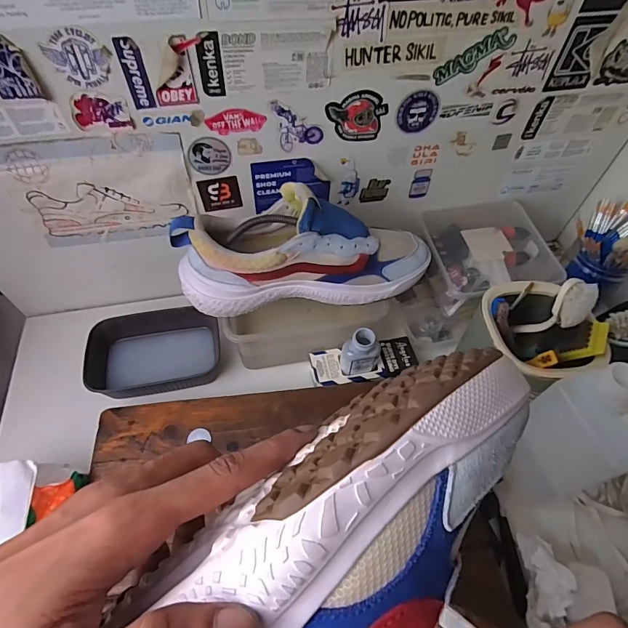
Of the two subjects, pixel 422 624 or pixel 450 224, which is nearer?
pixel 422 624

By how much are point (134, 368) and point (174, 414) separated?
11.8 centimetres

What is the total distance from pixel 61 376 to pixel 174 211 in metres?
0.295

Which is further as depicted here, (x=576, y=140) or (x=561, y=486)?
(x=576, y=140)

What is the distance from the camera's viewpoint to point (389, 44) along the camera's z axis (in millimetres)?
404

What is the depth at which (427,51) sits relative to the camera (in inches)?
16.37

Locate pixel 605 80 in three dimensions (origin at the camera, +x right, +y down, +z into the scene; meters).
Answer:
(0.349, -0.280, 0.484)

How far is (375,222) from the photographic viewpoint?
58.6cm

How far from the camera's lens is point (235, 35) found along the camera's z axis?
37.0cm

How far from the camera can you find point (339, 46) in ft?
1.294

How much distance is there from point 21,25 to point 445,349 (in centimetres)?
56.8

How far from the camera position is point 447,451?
0.485ft

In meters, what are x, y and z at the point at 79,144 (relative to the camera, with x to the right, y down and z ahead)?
(-0.245, -0.177, 0.422)

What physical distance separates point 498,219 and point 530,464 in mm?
347

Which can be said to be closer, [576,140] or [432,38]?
[432,38]

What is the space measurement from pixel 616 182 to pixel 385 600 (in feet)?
2.283

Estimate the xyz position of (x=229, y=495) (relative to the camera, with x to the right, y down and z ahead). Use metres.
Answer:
(-0.038, 0.080, 0.179)

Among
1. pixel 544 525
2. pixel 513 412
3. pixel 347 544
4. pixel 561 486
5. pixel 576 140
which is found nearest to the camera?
pixel 347 544

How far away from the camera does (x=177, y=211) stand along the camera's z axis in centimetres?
50.8

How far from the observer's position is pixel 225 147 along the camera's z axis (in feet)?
1.500

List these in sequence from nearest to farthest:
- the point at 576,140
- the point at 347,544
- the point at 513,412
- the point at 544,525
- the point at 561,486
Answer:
the point at 347,544, the point at 513,412, the point at 561,486, the point at 544,525, the point at 576,140

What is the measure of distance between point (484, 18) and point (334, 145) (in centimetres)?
19.0

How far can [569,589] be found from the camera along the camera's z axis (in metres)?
0.392
